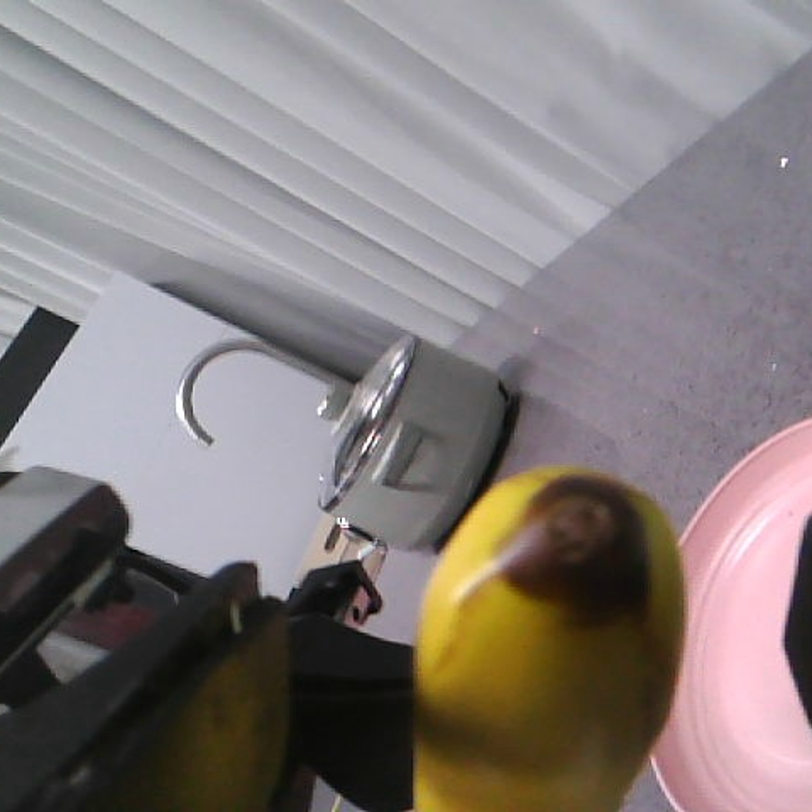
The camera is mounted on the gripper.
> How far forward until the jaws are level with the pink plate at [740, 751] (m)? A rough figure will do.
0.20 m.
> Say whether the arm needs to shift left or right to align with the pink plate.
Right.
